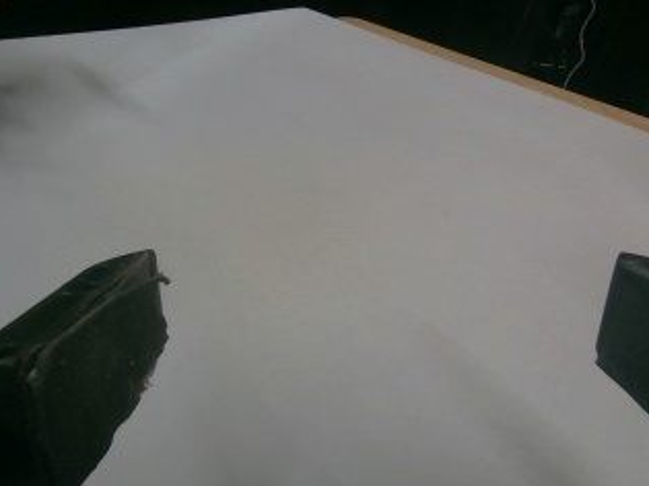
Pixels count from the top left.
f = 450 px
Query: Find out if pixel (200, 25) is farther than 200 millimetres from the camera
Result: yes
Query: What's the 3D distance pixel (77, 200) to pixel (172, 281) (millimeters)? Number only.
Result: 95
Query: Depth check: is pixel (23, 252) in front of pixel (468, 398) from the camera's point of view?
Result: no
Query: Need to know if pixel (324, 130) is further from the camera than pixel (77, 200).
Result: yes
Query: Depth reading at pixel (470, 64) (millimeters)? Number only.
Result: 552
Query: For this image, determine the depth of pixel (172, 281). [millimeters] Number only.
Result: 216
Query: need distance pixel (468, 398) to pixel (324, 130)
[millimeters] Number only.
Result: 239
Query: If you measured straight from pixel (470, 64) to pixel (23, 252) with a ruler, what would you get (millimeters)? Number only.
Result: 518
